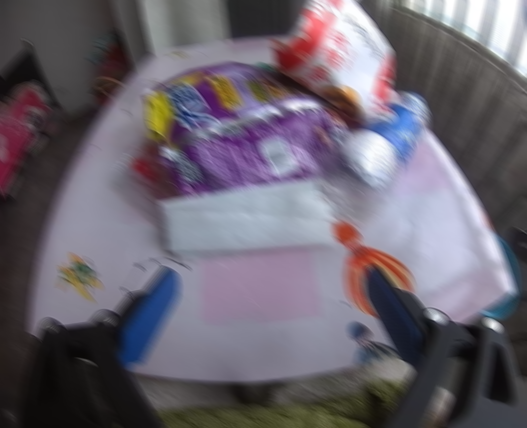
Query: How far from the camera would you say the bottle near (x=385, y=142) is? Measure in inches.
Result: 6.7 inches
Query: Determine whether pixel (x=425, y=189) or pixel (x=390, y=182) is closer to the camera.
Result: Pixel (x=390, y=182)
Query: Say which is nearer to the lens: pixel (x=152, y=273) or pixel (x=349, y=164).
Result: Pixel (x=349, y=164)
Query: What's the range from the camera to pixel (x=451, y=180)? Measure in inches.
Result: 8.7 inches
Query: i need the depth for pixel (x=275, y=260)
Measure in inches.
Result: 7.6 inches
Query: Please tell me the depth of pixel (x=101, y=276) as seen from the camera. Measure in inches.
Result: 7.4 inches
